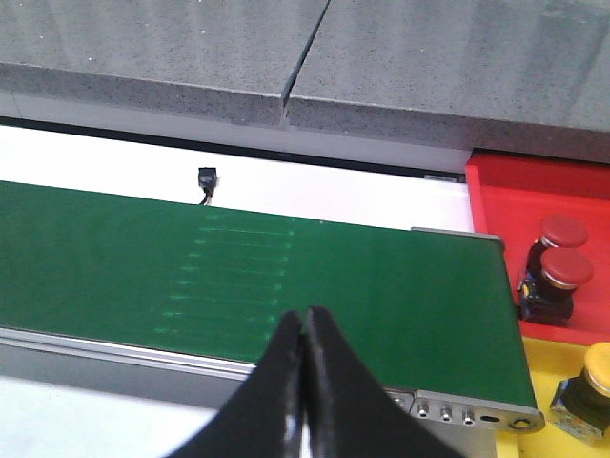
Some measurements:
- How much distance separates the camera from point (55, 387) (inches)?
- Approximately 14.5 inches.
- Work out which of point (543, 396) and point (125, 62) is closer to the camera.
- The closer one is point (543, 396).
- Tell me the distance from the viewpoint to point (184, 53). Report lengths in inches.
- Depth: 23.4 inches.
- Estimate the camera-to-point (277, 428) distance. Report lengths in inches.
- Around 2.6 inches.
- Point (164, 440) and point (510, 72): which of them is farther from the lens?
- Point (510, 72), I'd say.
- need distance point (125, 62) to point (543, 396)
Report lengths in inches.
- About 21.9 inches, straight-line.
